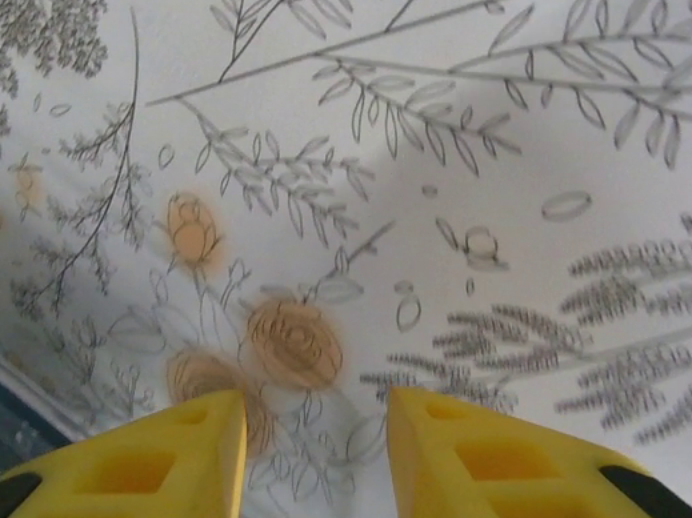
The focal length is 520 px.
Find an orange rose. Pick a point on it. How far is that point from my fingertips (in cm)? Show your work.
Where the fingertips would meet: at (317, 413), depth ≈ 9.3 cm
Orange rose: at (296, 345), depth ≈ 13.1 cm
Ahead = object depth − fingertip depth = 13.1 − 9.3 = 3.8 cm
Right of the fingertips ≈ -0.5 cm
Down from the fingertips ≈ -0.3 cm
Total distance = √(ahead² + right² + down²) = √(3.8² + (-0.5)² + (-0.3)²) = 3.8 cm
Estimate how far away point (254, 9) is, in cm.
10.6
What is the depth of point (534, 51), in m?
0.08
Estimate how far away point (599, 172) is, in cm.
8.5
